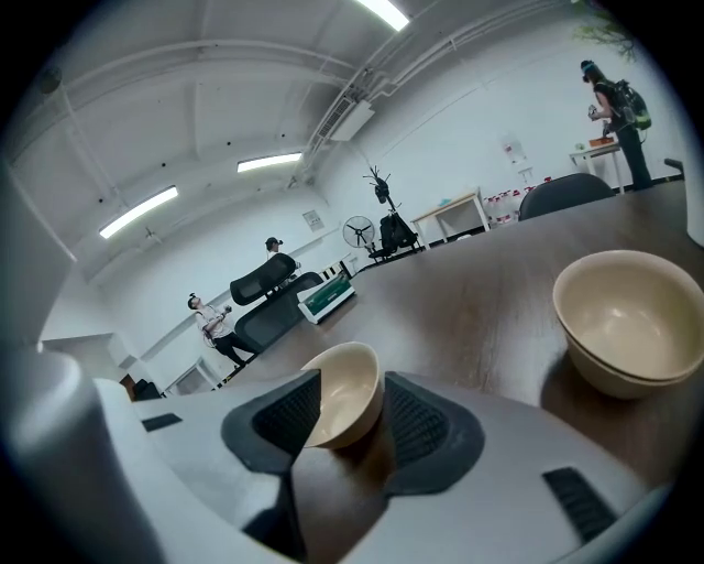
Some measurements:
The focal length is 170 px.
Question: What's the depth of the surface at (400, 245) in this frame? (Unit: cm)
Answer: It's roughly 233.2 cm from the lens.

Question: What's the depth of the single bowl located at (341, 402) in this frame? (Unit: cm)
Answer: It's roughly 16.5 cm from the lens.

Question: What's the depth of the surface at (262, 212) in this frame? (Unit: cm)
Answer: It's roughly 322.5 cm from the lens.

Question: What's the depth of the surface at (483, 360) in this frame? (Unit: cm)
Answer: It's roughly 12.0 cm from the lens.

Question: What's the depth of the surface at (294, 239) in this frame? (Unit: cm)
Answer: It's roughly 363.6 cm from the lens.

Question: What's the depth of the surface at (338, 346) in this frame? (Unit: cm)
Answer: It's roughly 19.1 cm from the lens.

